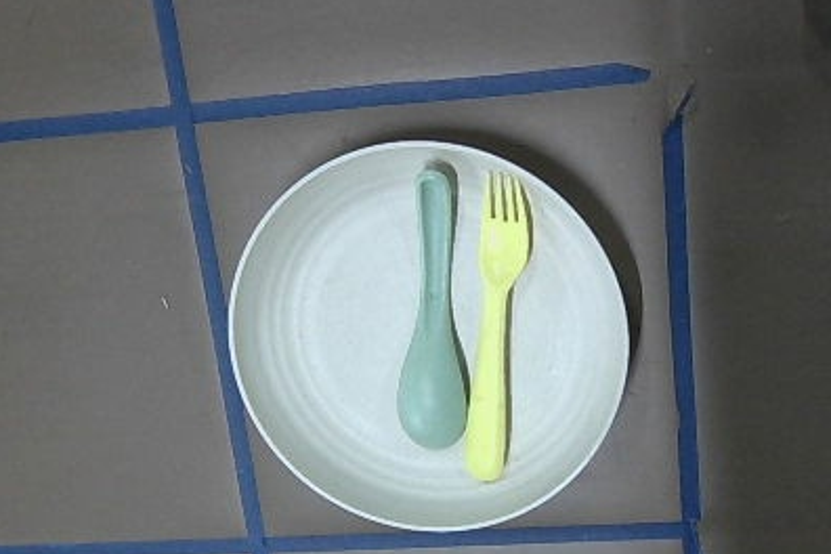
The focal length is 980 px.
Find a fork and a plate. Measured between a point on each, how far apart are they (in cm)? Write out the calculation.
Fork: pixel (502, 246), depth ≈ 47.5 cm
Plate: pixel (326, 284), depth ≈ 50.5 cm
Difference across the image ≈ 9.4 cm
Depth difference = 50.5 - 47.5 = 3.0 cm
Straight-line distance = √(difference across the image² + depth difference²) = √(9.4² + 3.0²) = 9.9 cm
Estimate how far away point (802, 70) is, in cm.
45.6
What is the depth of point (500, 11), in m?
0.461
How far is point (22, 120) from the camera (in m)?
0.495
